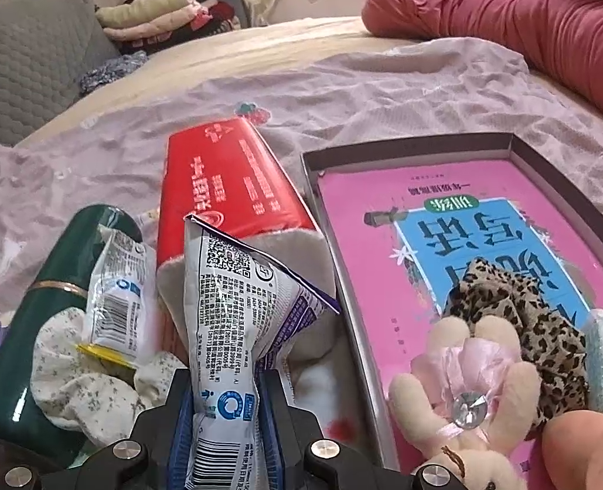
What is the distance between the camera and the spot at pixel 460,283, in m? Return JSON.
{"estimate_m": 0.193}

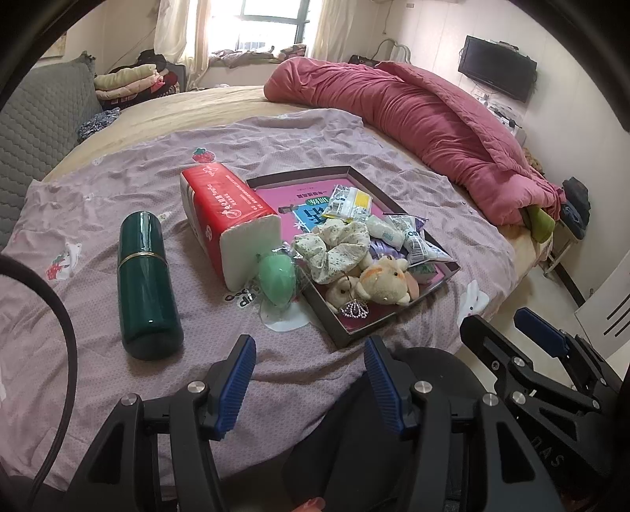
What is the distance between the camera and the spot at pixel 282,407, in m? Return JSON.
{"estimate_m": 0.216}

